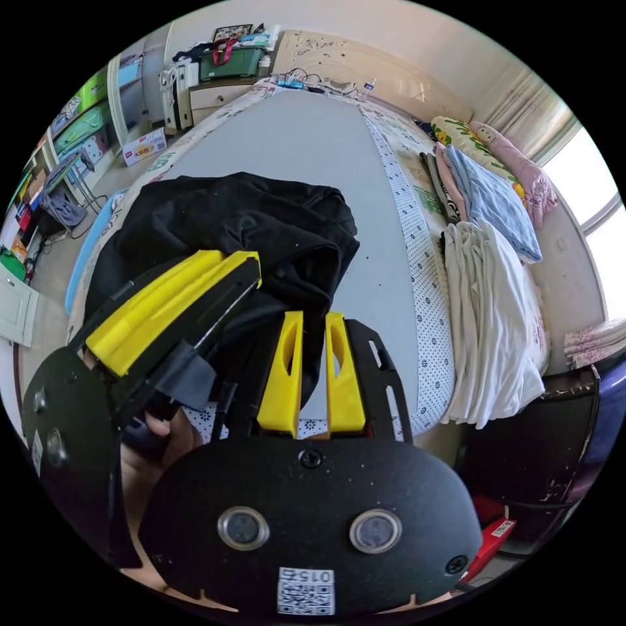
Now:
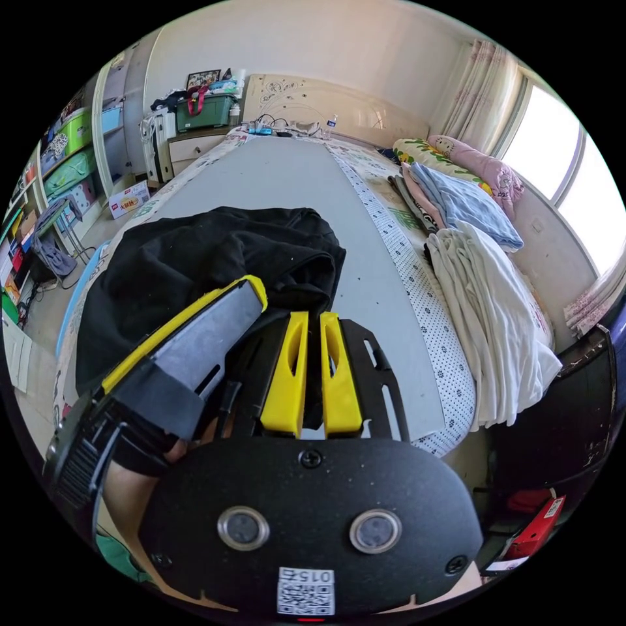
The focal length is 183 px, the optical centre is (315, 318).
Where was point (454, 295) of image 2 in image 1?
[458, 290]
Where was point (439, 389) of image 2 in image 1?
[419, 377]
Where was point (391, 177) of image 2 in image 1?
[423, 154]
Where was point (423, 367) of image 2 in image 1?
[409, 353]
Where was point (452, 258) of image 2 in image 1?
[466, 254]
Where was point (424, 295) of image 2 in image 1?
[428, 284]
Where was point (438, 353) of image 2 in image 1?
[427, 343]
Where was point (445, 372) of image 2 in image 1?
[429, 363]
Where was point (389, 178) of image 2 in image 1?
[421, 154]
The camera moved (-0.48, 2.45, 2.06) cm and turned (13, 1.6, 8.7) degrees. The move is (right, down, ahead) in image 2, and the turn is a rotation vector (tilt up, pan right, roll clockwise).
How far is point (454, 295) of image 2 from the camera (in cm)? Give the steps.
Same point in image 1: (458, 290)
Lens distortion: too large to triangulate
Depth: about 38.9 cm
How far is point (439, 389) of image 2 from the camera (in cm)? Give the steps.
Same point in image 1: (419, 377)
Lens distortion: too large to triangulate
Depth: about 26.0 cm
